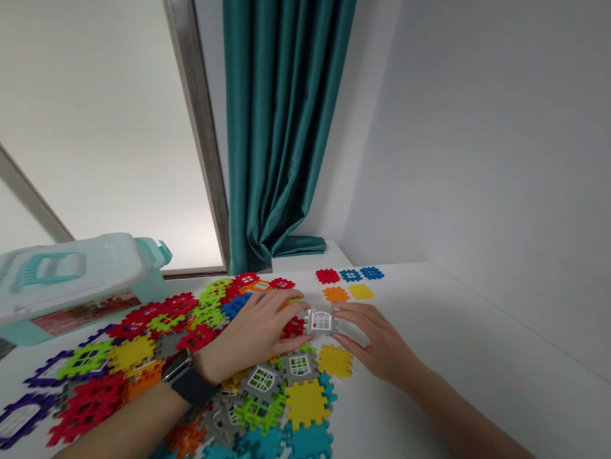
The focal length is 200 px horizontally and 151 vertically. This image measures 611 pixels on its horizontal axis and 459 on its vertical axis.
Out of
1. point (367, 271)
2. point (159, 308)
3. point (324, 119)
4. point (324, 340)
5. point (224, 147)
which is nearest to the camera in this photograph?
point (324, 340)

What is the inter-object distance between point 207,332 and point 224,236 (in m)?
0.866

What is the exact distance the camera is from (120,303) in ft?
1.246

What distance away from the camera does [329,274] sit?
52.3cm

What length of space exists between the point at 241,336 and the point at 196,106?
960 mm

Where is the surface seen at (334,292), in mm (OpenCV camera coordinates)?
(71, 201, 478)

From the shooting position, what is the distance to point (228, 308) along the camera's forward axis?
38.5cm

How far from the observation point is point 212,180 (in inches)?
36.09

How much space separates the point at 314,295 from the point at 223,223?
807mm

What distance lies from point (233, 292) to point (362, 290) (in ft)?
0.990

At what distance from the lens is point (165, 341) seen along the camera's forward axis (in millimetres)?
330

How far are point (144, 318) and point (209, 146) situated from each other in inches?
31.96

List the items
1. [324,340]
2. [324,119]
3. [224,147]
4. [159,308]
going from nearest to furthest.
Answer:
[324,340] → [159,308] → [324,119] → [224,147]

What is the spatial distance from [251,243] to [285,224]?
23.0 cm

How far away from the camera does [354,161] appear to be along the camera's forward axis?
3.365 feet

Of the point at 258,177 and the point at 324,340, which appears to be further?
the point at 258,177

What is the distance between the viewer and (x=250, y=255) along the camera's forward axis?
117.9 cm

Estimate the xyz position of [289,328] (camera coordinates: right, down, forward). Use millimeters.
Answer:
(-30, 244, 371)

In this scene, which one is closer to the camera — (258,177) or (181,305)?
(181,305)

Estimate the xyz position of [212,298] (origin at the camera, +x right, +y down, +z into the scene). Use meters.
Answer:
(-0.194, 0.193, 0.420)

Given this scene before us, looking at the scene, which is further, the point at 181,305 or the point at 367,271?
the point at 367,271

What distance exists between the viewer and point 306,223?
117.6 centimetres

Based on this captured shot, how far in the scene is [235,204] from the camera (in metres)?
0.858
